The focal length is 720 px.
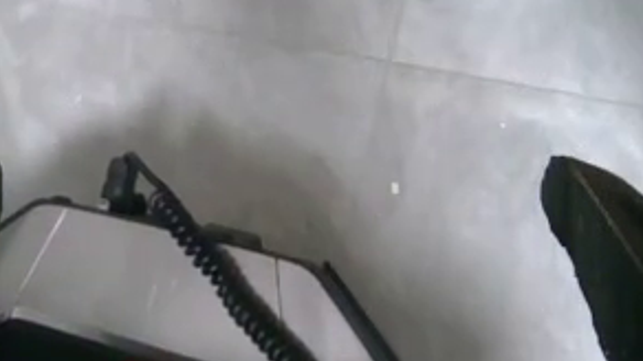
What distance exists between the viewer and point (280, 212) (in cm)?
76.4

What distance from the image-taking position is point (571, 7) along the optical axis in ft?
2.347

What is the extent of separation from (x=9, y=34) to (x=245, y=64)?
1.034 ft

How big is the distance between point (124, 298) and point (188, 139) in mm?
284

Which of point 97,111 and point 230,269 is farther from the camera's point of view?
point 97,111

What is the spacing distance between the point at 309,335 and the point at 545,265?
313 millimetres

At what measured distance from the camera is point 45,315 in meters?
0.540

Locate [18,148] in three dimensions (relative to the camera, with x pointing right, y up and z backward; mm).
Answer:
(-370, 39, -840)

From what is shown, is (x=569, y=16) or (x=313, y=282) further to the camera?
(x=569, y=16)

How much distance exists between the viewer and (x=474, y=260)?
28.81 inches

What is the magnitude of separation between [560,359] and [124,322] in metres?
0.431

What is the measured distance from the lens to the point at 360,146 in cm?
74.2

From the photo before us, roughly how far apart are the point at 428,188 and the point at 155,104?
1.012 ft

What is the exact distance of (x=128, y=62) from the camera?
0.798m

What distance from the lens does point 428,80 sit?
726mm

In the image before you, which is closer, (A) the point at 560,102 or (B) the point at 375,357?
(B) the point at 375,357

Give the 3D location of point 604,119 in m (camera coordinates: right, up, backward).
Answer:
(0.262, 0.057, -0.719)

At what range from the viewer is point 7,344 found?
54.5 cm

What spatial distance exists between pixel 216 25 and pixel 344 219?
0.249 metres

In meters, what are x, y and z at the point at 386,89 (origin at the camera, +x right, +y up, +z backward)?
(0.062, 0.091, -0.737)

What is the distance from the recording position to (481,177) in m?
0.725
